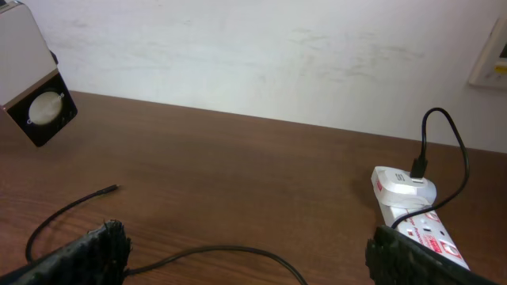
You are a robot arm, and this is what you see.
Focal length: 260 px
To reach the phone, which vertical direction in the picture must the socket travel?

Up

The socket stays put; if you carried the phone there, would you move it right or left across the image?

Right

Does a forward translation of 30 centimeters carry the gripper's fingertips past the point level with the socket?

Yep

